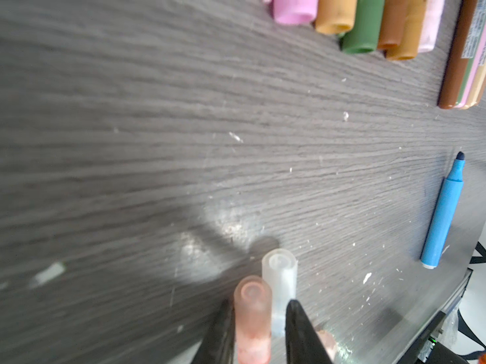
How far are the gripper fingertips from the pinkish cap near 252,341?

Approximately 0.9 cm.

